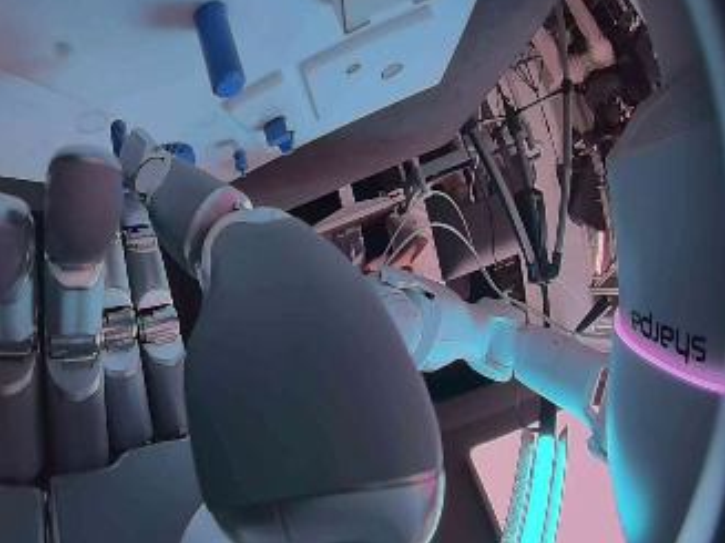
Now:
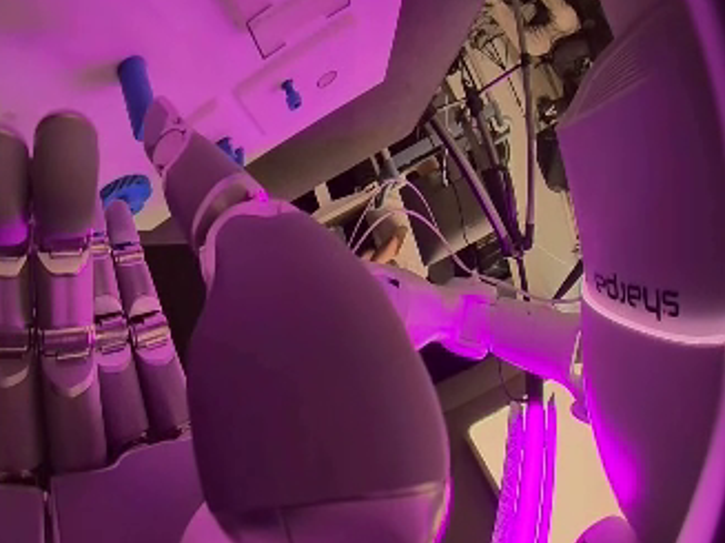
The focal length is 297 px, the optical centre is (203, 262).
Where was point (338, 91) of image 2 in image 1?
[395, 87]
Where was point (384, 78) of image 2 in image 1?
[440, 81]
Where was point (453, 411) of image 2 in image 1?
[456, 431]
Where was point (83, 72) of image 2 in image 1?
[153, 11]
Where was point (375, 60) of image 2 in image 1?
[437, 61]
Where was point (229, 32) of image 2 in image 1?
out of view
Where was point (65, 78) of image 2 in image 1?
[132, 15]
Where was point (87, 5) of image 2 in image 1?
out of view
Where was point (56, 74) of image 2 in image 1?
[123, 8]
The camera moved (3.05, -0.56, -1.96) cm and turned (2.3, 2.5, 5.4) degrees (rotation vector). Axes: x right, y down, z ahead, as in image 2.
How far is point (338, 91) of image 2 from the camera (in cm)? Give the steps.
In image 1: (395, 87)
Lens distortion: too large to triangulate
Depth ≈ 29.8 cm
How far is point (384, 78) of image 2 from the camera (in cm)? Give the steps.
In image 1: (440, 81)
Lens distortion: too large to triangulate
Depth ≈ 31.3 cm
